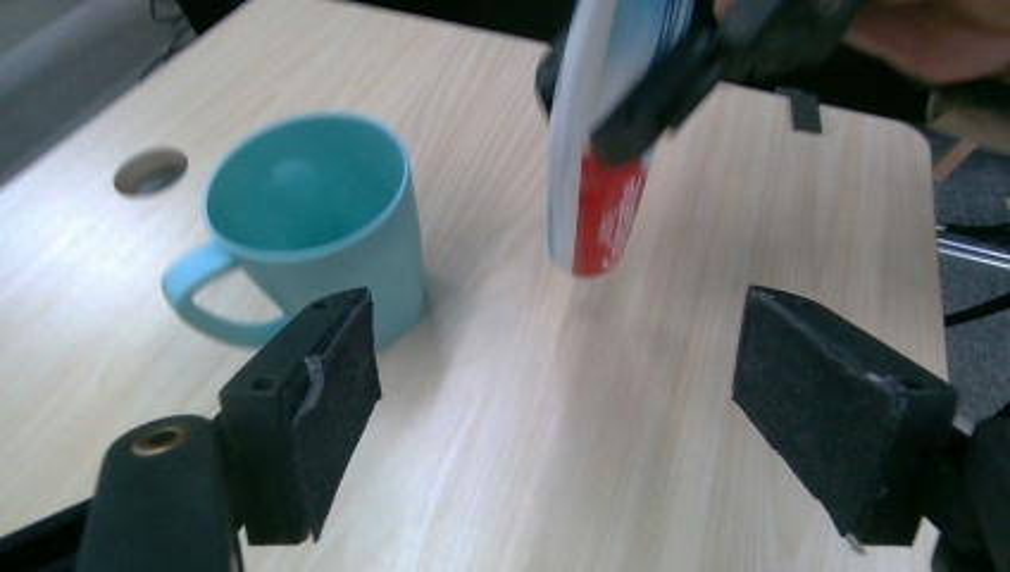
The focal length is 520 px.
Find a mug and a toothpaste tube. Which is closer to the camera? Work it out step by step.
Mug: pixel (310, 208), depth ≈ 27.4 cm
Toothpaste tube: pixel (625, 29), depth ≈ 13.1 cm
Compare the depths: 13.1 < 27.4
Closer: toothpaste tube
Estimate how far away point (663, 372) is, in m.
0.28
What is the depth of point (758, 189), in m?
0.35
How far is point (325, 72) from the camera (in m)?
0.43
